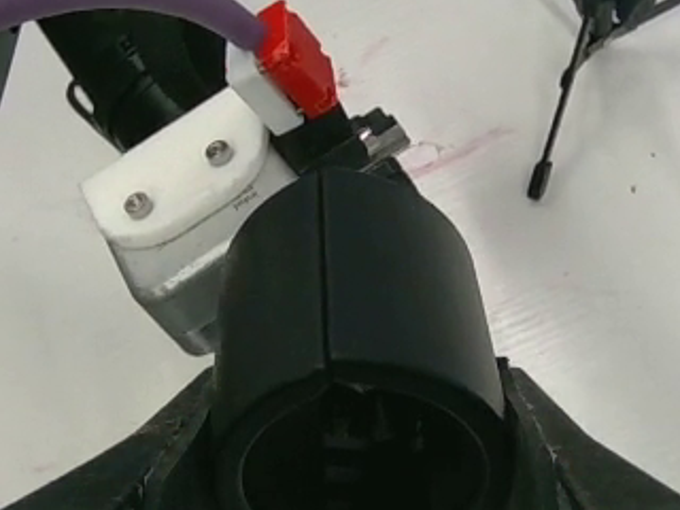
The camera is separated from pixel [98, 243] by five hundred twenty-nine millimetres.
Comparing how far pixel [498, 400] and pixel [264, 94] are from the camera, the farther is pixel [264, 94].
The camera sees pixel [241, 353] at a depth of one hundred fourteen millimetres.
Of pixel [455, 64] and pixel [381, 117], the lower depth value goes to pixel [381, 117].
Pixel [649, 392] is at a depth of four hundred twenty-one millimetres.
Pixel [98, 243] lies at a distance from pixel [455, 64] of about two hundred forty-six millimetres.
